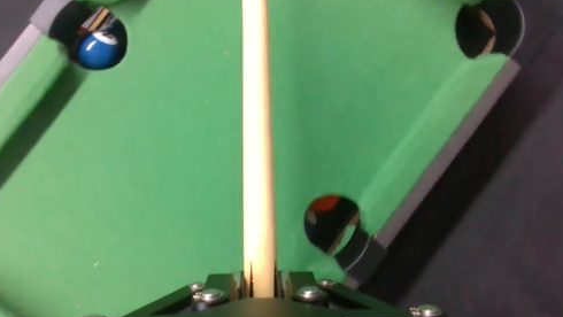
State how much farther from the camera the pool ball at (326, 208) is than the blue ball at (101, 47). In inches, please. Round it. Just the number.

2

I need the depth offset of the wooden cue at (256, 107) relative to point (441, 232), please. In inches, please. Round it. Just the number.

-7

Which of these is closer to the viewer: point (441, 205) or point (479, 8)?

point (479, 8)

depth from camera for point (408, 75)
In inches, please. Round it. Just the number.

12

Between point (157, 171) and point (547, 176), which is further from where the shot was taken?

point (547, 176)

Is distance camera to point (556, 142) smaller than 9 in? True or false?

false

